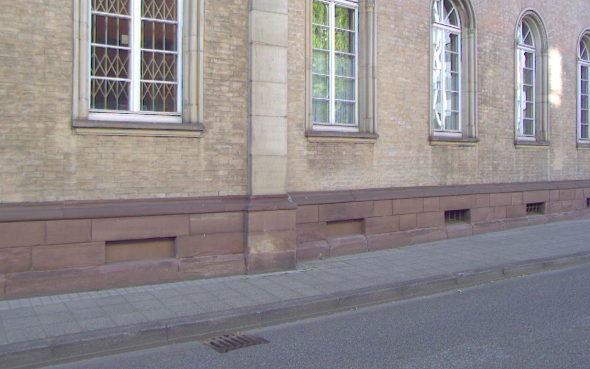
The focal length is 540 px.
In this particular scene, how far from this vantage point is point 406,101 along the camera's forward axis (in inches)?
373

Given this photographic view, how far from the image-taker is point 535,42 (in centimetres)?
1271

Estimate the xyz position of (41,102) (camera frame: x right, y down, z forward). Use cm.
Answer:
(-271, -83, 555)

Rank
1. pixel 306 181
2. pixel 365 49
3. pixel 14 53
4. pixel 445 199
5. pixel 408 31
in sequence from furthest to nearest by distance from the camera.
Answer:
pixel 445 199, pixel 408 31, pixel 365 49, pixel 306 181, pixel 14 53

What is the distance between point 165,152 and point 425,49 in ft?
17.9

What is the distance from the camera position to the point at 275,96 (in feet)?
23.0

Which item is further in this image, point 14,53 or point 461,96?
point 461,96

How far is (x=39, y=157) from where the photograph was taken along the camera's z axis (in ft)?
18.3

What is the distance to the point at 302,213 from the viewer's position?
7841 mm

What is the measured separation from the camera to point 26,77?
17.9ft

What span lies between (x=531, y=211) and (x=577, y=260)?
3.59 metres

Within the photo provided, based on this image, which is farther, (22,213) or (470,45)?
(470,45)

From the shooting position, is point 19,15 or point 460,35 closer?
point 19,15

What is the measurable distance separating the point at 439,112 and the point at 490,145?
1549 millimetres

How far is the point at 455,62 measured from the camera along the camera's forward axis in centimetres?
1083

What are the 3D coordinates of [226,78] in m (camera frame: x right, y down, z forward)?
(-0.86, -1.29, 6.73)

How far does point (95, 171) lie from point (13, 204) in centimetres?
90

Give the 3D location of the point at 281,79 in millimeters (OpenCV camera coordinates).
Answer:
(-177, -1335, 7102)

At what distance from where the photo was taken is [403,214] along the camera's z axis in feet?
30.8

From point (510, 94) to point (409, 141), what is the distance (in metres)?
3.57

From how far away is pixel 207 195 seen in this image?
6.68 metres

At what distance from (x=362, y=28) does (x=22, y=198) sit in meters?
5.71

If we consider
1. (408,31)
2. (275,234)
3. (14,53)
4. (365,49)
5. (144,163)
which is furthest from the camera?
(408,31)
